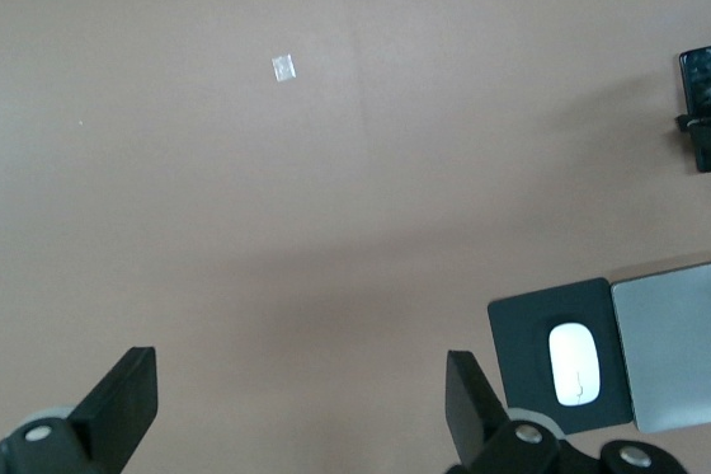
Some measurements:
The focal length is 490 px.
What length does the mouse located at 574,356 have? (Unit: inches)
4.4 in.
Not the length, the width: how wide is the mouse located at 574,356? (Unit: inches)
2.3 in.
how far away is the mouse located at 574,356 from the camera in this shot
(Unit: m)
0.639 m.
